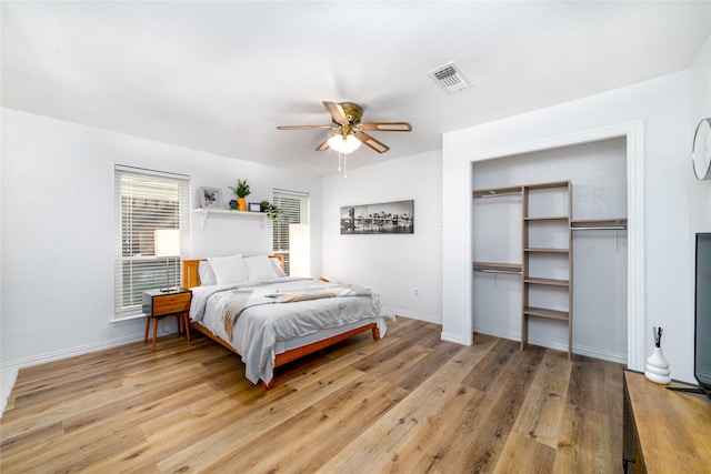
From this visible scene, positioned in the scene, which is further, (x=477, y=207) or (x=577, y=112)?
(x=477, y=207)

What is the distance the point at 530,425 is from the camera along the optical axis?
199 cm

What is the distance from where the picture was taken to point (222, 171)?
4.48 metres

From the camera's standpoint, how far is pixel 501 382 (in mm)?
2572

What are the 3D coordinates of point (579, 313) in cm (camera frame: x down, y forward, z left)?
(83, 315, -242)

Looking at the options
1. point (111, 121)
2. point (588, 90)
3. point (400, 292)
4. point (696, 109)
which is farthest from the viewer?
point (400, 292)

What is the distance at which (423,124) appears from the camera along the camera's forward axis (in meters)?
3.35

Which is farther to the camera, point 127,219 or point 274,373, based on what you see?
point 127,219

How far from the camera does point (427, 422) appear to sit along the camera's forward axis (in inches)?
80.2

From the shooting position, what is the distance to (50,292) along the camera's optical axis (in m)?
3.07

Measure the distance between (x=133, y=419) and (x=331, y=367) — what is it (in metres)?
1.56

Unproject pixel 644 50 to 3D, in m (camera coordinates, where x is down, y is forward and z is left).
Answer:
(-1.32, 2.05, -2.04)

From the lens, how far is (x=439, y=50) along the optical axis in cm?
203

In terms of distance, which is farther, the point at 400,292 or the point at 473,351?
the point at 400,292

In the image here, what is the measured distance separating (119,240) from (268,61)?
2.97m

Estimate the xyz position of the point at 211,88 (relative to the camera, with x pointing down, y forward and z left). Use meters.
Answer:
(-1.29, 2.52, 1.25)

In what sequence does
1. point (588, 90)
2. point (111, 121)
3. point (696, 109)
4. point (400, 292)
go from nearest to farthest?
point (696, 109) → point (588, 90) → point (111, 121) → point (400, 292)

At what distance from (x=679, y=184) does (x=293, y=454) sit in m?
3.46

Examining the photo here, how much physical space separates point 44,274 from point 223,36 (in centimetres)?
315

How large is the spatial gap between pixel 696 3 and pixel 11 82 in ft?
15.9

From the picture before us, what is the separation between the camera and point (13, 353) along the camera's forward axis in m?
2.86

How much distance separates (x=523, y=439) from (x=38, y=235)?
469cm

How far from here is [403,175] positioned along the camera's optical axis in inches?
187
